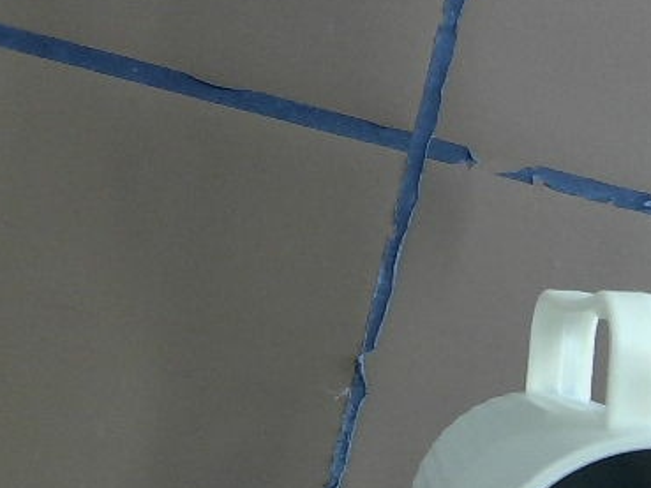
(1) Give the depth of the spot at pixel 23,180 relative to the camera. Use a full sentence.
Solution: The distance between the lens and the spot at pixel 23,180 is 38.4 centimeters.
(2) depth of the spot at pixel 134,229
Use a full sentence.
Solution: The camera is separated from the spot at pixel 134,229 by 38.8 centimeters.
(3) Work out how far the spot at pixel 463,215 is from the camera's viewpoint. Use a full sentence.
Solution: The distance between the lens and the spot at pixel 463,215 is 39.3 centimeters.
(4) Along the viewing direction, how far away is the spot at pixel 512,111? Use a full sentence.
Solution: Looking through the camera, the spot at pixel 512,111 is about 38.9 centimeters away.
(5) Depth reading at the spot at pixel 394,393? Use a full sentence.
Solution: Measured from the camera, the spot at pixel 394,393 is 40.0 centimeters away.
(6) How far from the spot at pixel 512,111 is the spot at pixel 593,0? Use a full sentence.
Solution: The distance separating the spot at pixel 593,0 and the spot at pixel 512,111 is roughly 6.6 centimeters.
